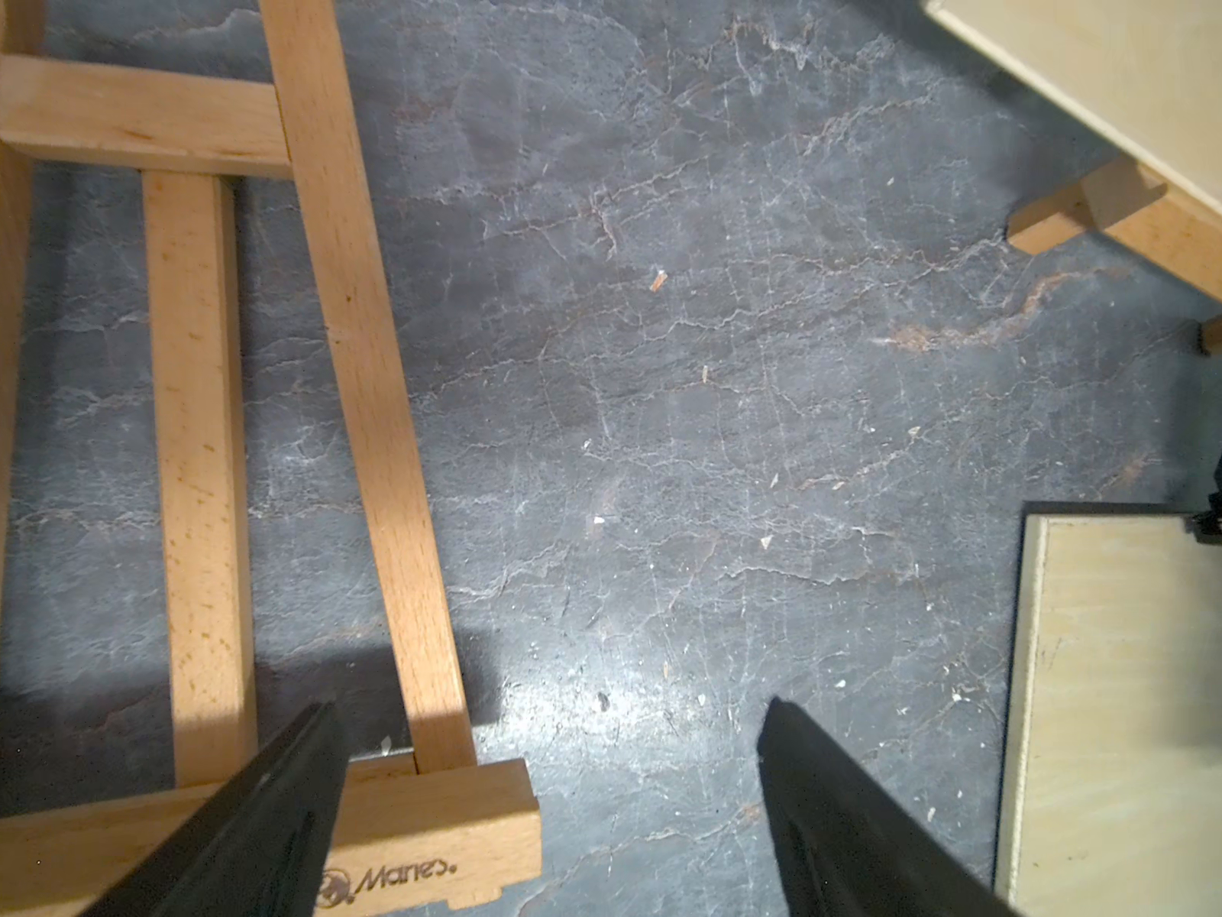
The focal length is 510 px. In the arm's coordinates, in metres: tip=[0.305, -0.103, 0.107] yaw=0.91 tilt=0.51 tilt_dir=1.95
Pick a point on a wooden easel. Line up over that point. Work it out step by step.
Wooden easel: pixel (441, 816)
Going straight down, the gripper lands at: (475, 585)
Gap right in the picture: about -0.016 m
Gap up in the picture: about -0.048 m
Picture right, in the arm's axes = (cos(yaw), sin(yaw)) = (cos(0.91), sin(0.91)) = (0.614, 0.790)
Picture up, in the arm's axes = (-sin(yaw), cos(yaw)) = (-0.790, 0.614)
Move = gap right * picture right + gap up * picture up = -0.016 * (0.614, 0.790) + (-0.048) * (-0.790, 0.614) = (0.028, -0.042) m
Target = tip + move = (0.305, -0.103) + (0.028, -0.042) = (0.333, -0.145) m
Length of the move = sqrt(0.028^2 + (-0.042)^2) = 0.050 m
Lined up to begin with (within 0.02 m)? 0.050 >= 0.02, so no
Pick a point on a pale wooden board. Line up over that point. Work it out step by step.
Pale wooden board: pixel (1138, 769)
Going straight down, the gripper lands at: (475, 585)
Gap right in the picture: about 0.354 m
Gap up in the picture: about -0.120 m
Picture right, in the arm's axes = (cos(yaw), sin(yaw)) = (cos(0.91), sin(0.91)) = (0.614, 0.790)
Picture up, in the arm's axes = (-sin(yaw), cos(yaw)) = (-0.790, 0.614)
Move = gap right * picture right + gap up * picture up = 0.354 * (0.614, 0.790) + (-0.120) * (-0.790, 0.614) = (0.312, 0.206) m
Target = tip + move = (0.305, -0.103) + (0.312, 0.206) = (0.617, 0.103) m
Length of the move = sqrt(0.312^2 + 0.206^2) = 0.374 m
Lined up to begin with (within 0.02 m)? 0.374 >= 0.02, so no
